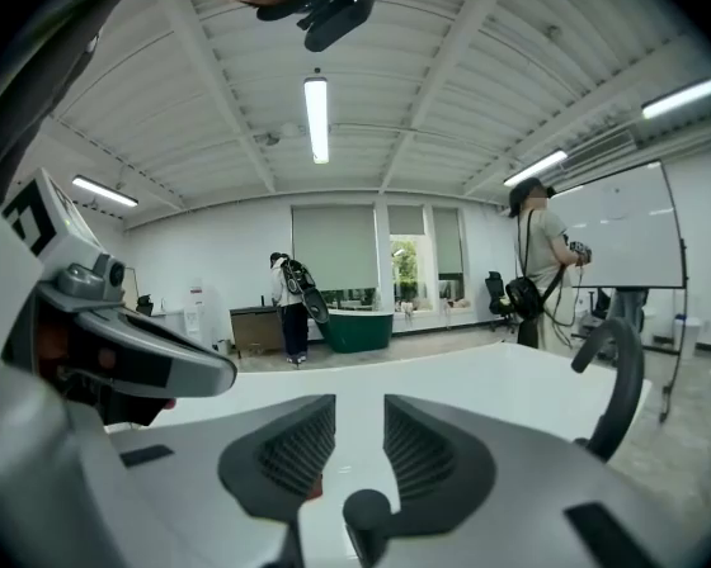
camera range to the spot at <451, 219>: 364 cm
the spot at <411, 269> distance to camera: 361 cm
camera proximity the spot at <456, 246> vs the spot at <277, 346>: the spot at <277, 346>
